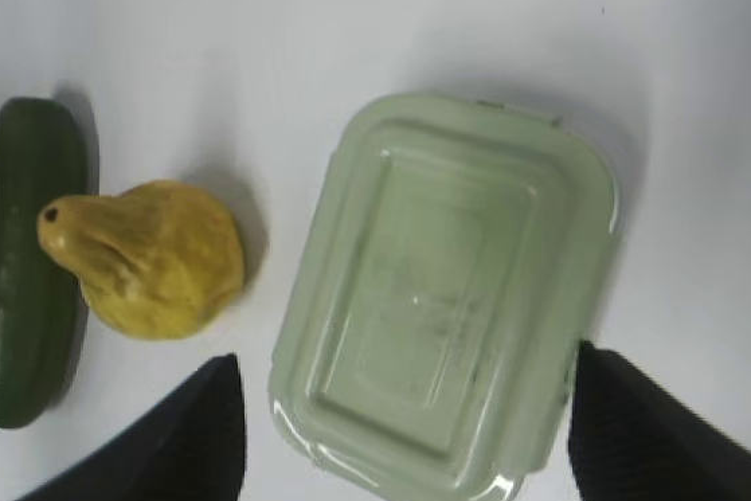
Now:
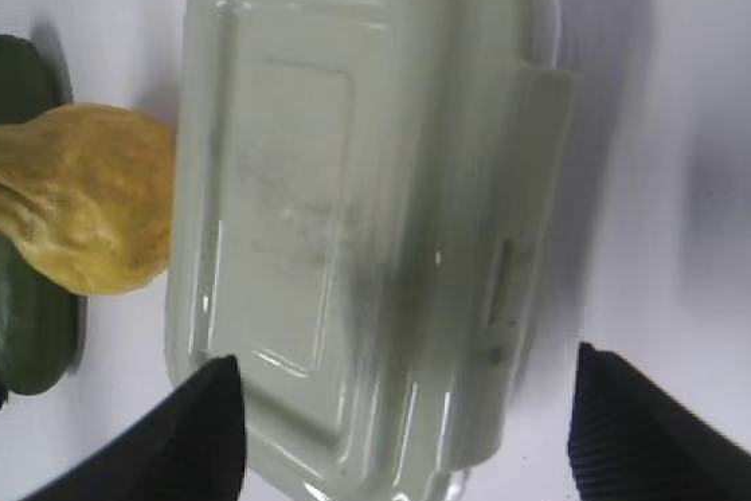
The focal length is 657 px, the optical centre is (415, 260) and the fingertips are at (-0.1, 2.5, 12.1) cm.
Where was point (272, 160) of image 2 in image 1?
[409, 264]
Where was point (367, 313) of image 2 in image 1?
[483, 370]
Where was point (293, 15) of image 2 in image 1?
[443, 175]
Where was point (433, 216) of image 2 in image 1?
[538, 312]
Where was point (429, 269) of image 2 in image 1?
[533, 344]
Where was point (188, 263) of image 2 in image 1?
[315, 328]
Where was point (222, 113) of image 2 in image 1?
[368, 226]
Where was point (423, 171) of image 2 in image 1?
[536, 284]
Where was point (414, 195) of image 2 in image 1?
[527, 298]
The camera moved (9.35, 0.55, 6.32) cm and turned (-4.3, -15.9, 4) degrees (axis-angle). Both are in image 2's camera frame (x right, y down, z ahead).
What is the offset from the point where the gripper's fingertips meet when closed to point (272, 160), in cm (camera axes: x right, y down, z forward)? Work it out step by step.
Match in image 1: (409, 264)
Lens distortion: small
With the camera's turn undone = (409, 264) rotated by (4.3, 15.9, -4) degrees = (594, 207)
Parallax in x = 594 - 272 = 322 px
Pixels from centre = 594 - 415 = 179 px
Depth = (focal length * move right - pixels from centre * move ahead) / parallax = (657 * 9.35 - 179 * 6.32) / 322 = (6142.95 - 1131.28) / 322 = 5011.67 / 322 = 15.6 cm
Right of the camera = (x - centre x) * depth / focal length = (272 - 415) * 15.6 / 657 = -3.4 cm
Down from the camera = (y - centre y) * depth / focal length = (160 - 260) * 15.6 / 657 = -2.4 cm
From the fingertips = (right, down, depth) - fingertips = (-3.4, -2.4, 15.6) - (-0.1, 2.5, 12.1) = (-3.3, -4.9, 3.5) cm
Between the fingers? no
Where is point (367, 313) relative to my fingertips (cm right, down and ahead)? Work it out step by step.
Match in image 1: (483, 370)
Lens distortion: small
With the camera's turn undone = (483, 370) rotated by (4.3, 15.9, -4) degrees = (683, 314)
Parallax in x = 683 - 367 = 316 px
Pixels from centre = 683 - 415 = 268 px
Depth = (focal length * move right - pixels from centre * move ahead) / parallax = (657 * 9.35 - 268 * 6.32) / 316 = (6142.95 - 1693.76) / 316 = 4449.19 / 316 = 14.1 cm
Right of the camera = (x - centre x) * depth / focal length = (367 - 415) * 14.1 / 657 = -1.0 cm
Down from the camera = (y - centre y) * depth / focal length = (313 - 260) * 14.1 / 657 = 1.1 cm
From the fingertips = (right, down, depth) - fingertips = (-1.0, 1.1, 14.1) - (-0.1, 2.5, 12.1) = (-0.9, -1.4, 2.0) cm
Between the fingers? no
